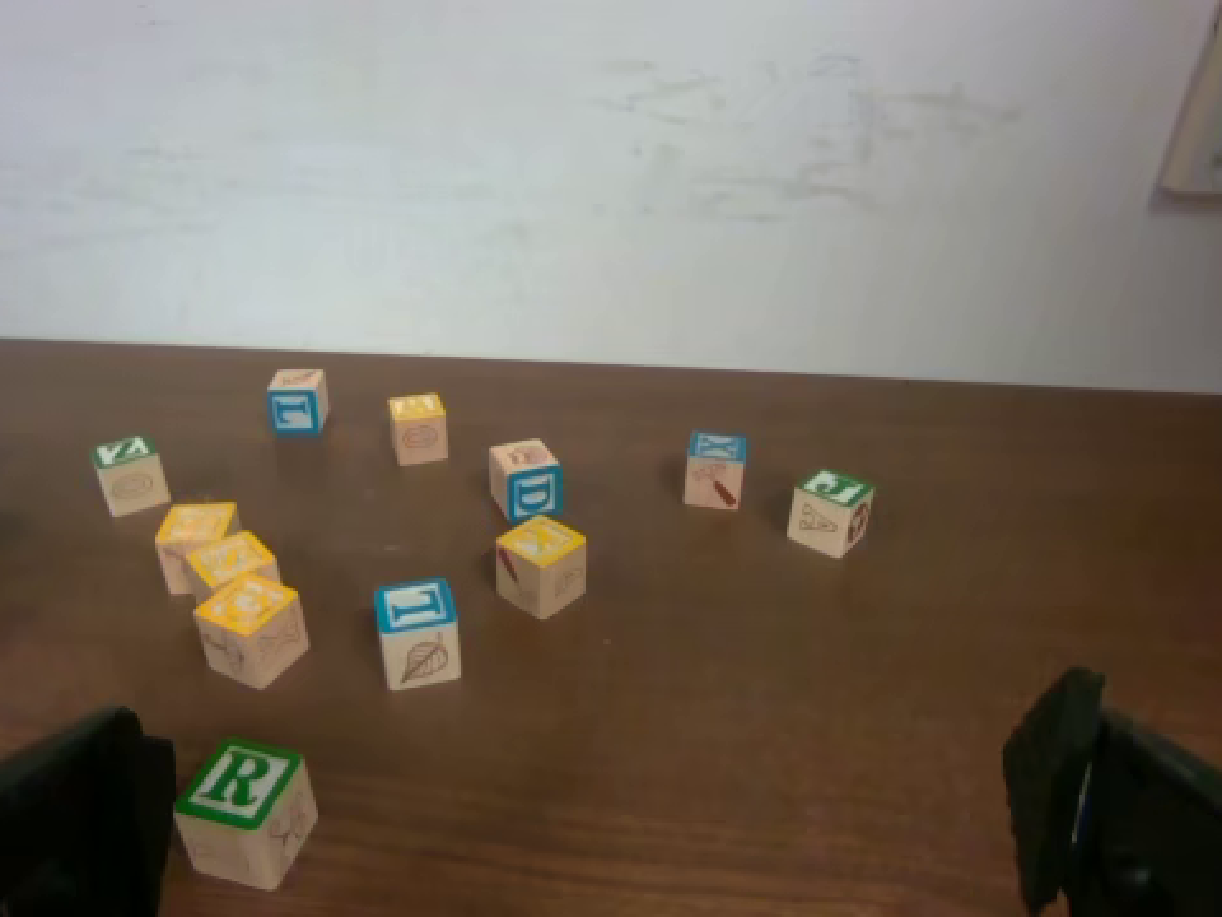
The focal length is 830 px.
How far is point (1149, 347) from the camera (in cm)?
58.3
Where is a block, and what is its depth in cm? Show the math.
Position in the image: (543, 546)
Endpoints: (540, 518), (540, 617)
Size in pixels = 617 - 518 = 99 px
Actual size ≈ 4.5 cm
Depth = focal length · actual size / size in pixels = 830 · 4.5 / 99 = 37.7 cm
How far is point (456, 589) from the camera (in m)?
0.39
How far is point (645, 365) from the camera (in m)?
0.62
